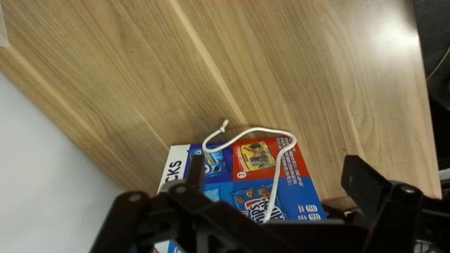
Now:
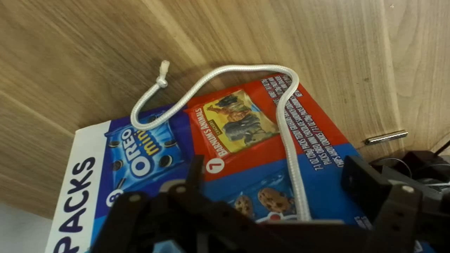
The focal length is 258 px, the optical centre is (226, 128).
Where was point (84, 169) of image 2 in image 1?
[175, 165]
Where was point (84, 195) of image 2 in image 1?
[175, 177]
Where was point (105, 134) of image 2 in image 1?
[187, 150]
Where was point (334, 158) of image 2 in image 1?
[299, 181]
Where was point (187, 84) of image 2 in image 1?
[235, 133]
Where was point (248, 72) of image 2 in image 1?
[270, 133]
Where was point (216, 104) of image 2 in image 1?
[248, 146]
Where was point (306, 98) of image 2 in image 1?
[297, 152]
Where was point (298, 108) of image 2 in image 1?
[291, 156]
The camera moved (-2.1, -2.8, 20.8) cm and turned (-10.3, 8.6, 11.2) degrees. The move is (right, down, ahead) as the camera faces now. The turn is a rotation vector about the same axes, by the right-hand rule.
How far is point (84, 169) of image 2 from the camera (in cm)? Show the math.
Match in image 1: (175, 165)
Lens distortion: small
Corrected for the turn = (175, 165) rotated by (10.3, -8.6, -11.2) degrees = (138, 132)
Parallax in x = 138 - 84 = 54 px
Pixels from centre = 138 - 226 = -88 px
Depth = (focal length * move right - pixels from centre * move ahead) / parallax = (258 * (-2.1) - (-88) * 20.8) / 54 = (-541.8 - (-1830.4)) / 54 = 1288.6 / 54 = 23.9 cm
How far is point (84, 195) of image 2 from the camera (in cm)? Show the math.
Match in image 1: (175, 177)
Lens distortion: small
Corrected for the turn = (175, 177) rotated by (10.3, -8.6, -11.2) degrees = (141, 144)
Parallax in x = 141 - 84 = 57 px
Pixels from centre = 141 - 226 = -85 px
Depth = (focal length * move right - pixels from centre * move ahead) / parallax = (258 * (-2.1) - (-85) * 20.8) / 57 = (-541.8 - (-1768)) / 57 = 1226.2 / 57 = 21.5 cm
